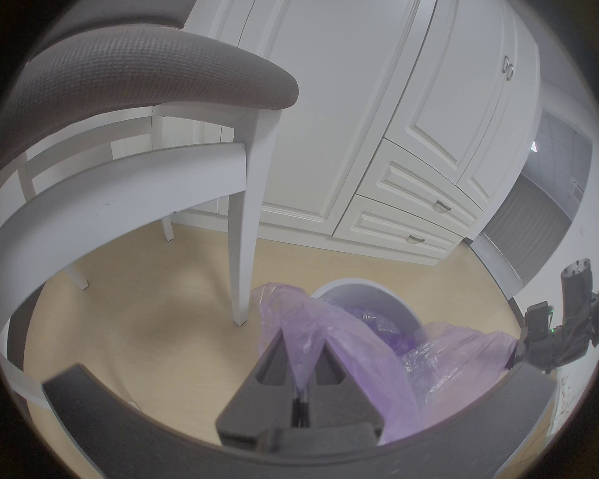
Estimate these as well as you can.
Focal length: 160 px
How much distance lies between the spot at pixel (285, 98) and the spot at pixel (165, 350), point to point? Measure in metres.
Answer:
0.462 meters
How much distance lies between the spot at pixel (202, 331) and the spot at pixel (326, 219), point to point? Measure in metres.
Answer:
0.480 meters
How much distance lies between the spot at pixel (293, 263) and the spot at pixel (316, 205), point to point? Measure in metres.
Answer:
0.209 meters
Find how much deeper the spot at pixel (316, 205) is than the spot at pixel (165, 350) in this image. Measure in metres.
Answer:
0.254 meters
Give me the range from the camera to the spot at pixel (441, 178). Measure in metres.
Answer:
0.431 meters
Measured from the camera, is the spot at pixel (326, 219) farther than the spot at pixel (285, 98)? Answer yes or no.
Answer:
Yes
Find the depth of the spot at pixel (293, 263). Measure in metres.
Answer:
0.553 meters
